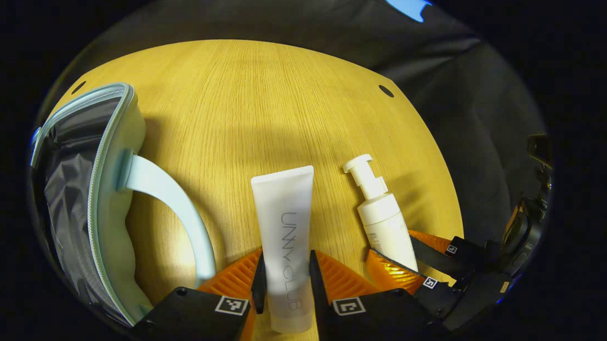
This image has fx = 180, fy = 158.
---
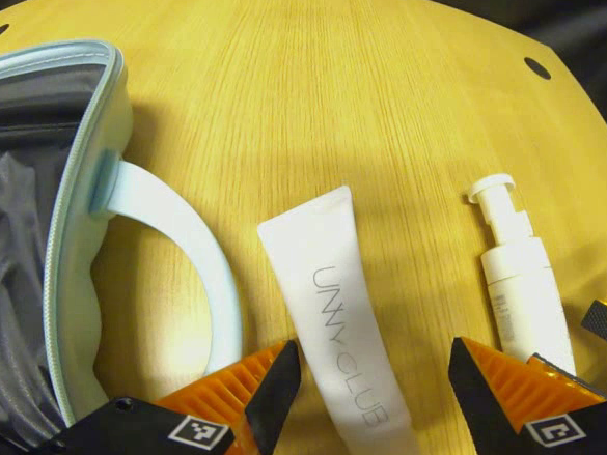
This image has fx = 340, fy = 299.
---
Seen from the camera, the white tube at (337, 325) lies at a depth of 14.6 centimeters.
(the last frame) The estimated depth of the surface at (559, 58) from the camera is 44.3 centimeters.
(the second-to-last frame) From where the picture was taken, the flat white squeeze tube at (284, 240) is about 11.0 centimeters away.
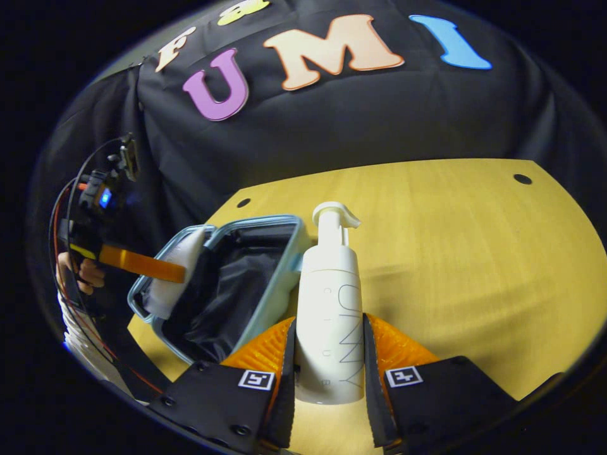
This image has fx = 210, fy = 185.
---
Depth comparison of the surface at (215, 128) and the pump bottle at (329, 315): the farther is the surface at (215, 128).
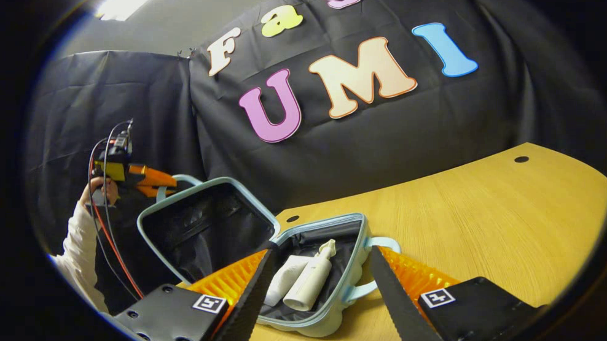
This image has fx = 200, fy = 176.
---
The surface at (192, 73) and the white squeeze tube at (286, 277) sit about 145.6 centimeters from each other.
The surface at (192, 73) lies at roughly 106.5 centimeters from the camera.
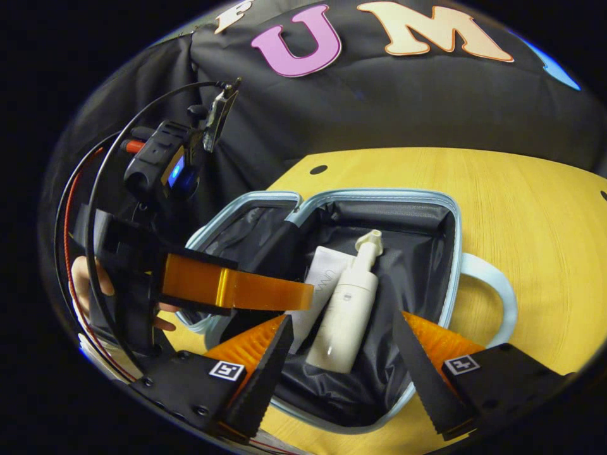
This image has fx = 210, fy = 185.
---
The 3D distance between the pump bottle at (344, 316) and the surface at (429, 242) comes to 15.6 centimeters.
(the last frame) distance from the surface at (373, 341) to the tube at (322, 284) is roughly 10.0 centimeters
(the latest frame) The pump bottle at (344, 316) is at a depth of 18.5 centimeters.
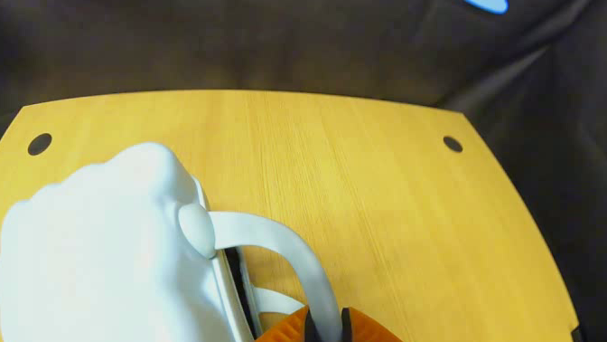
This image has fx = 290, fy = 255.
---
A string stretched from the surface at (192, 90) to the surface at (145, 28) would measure 18.0 centimeters.
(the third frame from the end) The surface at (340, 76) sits 74.4 centimeters from the camera.
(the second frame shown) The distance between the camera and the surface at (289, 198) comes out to 20.0 centimeters.
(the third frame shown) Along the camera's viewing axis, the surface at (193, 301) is 34.5 centimeters out.
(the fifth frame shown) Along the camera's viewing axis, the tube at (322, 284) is 23.9 centimeters out.
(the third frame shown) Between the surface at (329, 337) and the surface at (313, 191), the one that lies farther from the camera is the surface at (313, 191).
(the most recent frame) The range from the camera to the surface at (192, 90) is 49.6 centimeters.
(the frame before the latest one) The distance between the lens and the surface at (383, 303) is 20.4 centimeters.
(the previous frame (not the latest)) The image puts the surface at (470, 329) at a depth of 13.6 centimeters.
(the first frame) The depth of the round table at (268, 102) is 22.1 centimeters.
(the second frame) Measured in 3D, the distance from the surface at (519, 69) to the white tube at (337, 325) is 48.7 centimeters.
